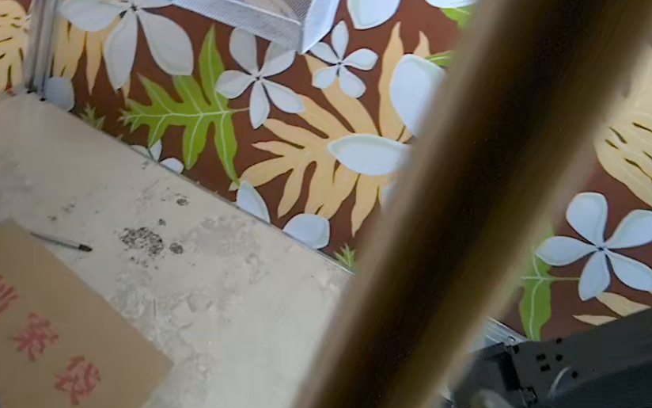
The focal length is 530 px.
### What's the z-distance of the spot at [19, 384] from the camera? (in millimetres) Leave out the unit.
463

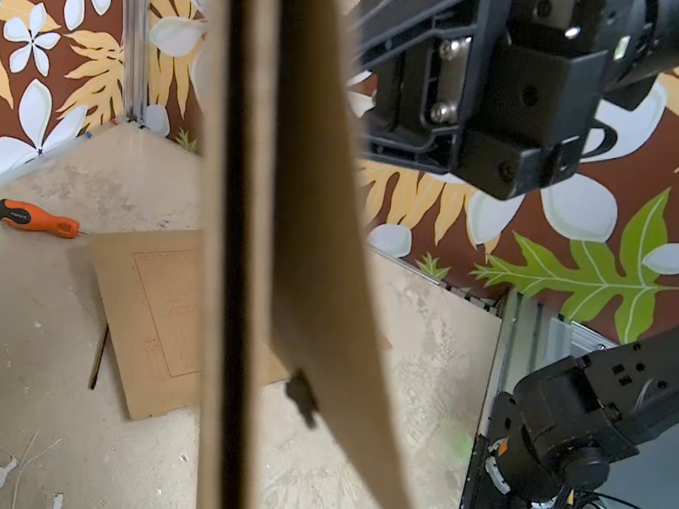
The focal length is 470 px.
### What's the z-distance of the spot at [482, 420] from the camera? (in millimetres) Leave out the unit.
600

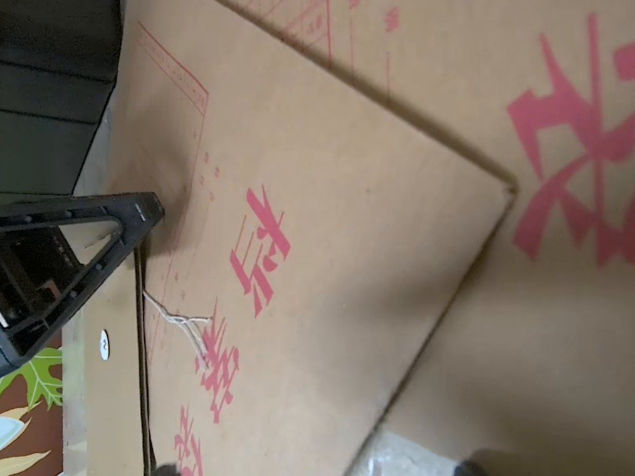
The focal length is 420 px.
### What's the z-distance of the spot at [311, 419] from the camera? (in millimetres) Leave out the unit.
131

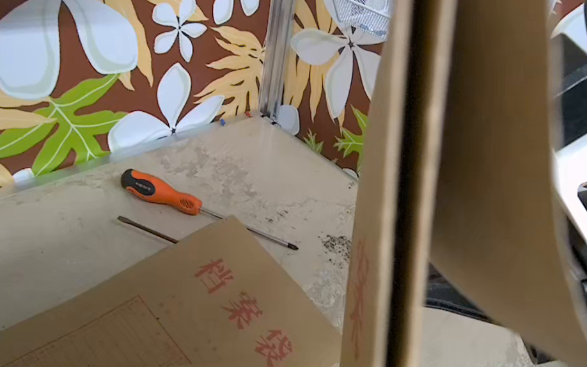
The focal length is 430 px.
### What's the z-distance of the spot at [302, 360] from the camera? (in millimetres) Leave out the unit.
486

